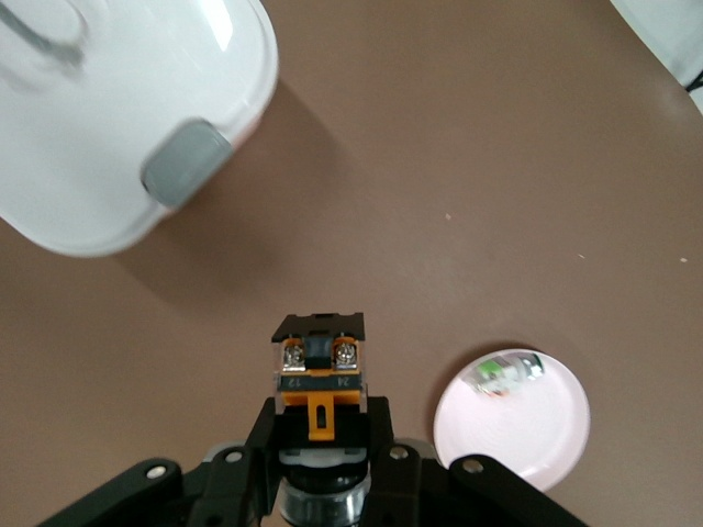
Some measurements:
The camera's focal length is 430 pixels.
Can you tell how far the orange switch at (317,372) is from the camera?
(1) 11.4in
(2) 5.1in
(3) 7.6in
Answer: 2
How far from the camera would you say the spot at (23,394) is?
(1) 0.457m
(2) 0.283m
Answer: 1
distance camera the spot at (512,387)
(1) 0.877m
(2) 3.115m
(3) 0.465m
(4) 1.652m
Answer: 3
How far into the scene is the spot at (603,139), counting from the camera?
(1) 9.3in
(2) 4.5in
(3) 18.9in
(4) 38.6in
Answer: 3
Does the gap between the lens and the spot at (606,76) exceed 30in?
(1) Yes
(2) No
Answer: 2
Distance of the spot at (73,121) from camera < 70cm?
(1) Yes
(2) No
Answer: 1
